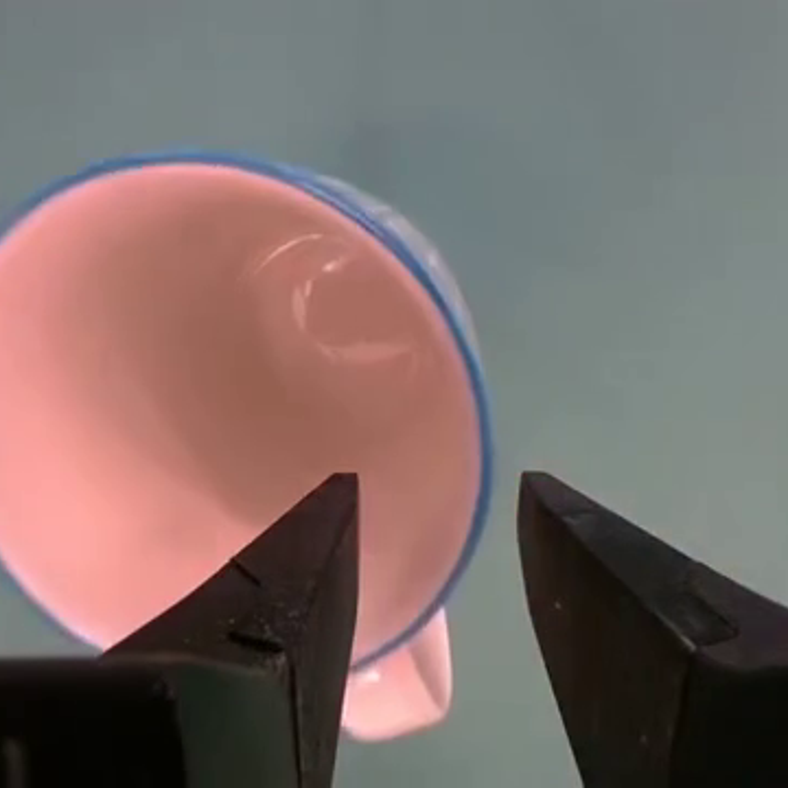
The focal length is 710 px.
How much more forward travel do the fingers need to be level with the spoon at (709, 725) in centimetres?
spoon not found
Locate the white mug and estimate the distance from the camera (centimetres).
(206, 395), 15 centimetres
